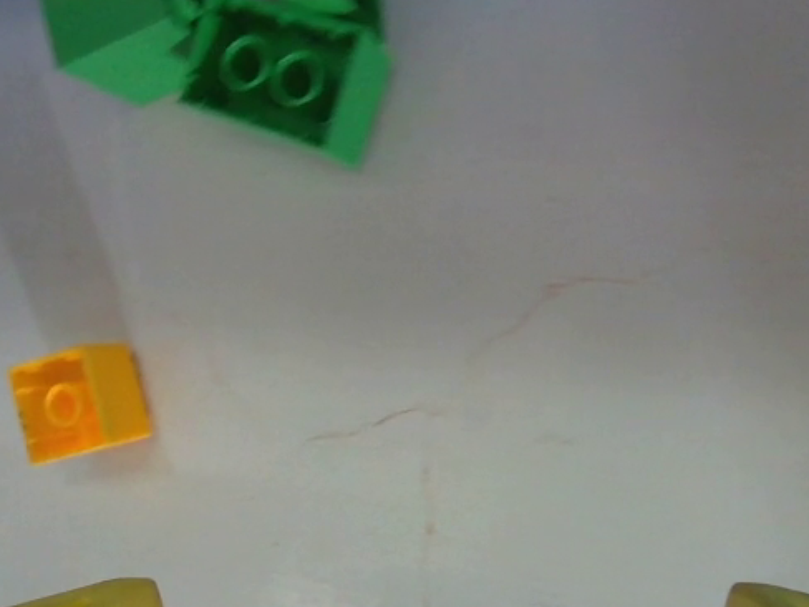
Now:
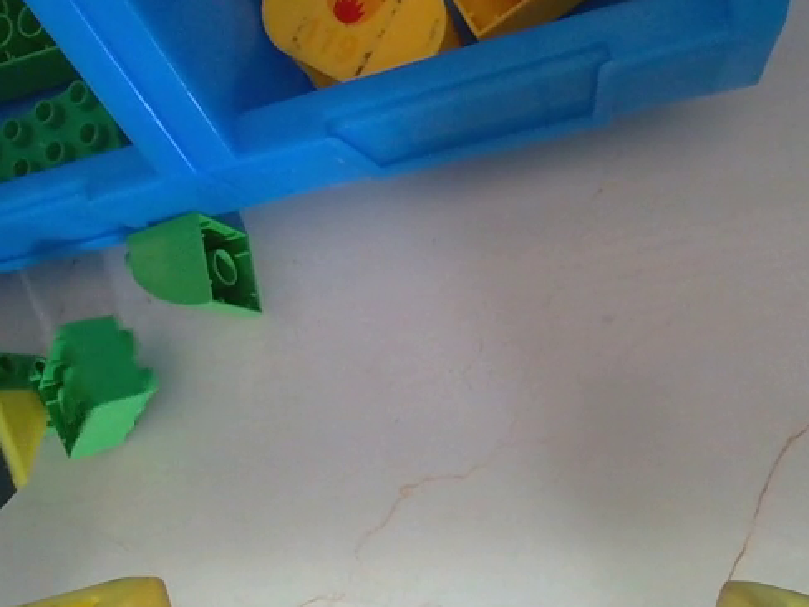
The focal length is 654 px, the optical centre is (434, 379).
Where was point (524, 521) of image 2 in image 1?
[699, 350]
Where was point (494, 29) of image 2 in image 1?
out of view
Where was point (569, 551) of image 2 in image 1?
[750, 394]
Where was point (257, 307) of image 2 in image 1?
[388, 29]
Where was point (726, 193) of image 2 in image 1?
out of view
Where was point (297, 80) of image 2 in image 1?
out of view
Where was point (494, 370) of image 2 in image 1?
[698, 151]
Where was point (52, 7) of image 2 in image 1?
out of view
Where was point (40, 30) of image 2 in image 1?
out of view
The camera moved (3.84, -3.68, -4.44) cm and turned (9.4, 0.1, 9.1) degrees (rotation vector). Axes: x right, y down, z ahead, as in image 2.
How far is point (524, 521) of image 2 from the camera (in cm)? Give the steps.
Same point in image 1: (699, 350)
Lens distortion: small
Corrected for the turn = (699, 350) rotated by (-9.4, -0.1, -9.1) degrees = (699, 416)
Shift in x = 699 - 524 = 175 px
Pixels from centre = 699 - 434 = 265 px
Depth = (focal length * move right - pixels from centre * move ahead) / shift = (654 * 3.84 - 265 * (-4.44)) / 175 = (2511.36 - (-1176.6)) / 175 = 3687.96 / 175 = 21.1 cm
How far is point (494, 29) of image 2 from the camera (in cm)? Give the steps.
Same point in image 1: out of view, so can't triangulate
Depth: about 19.2 cm
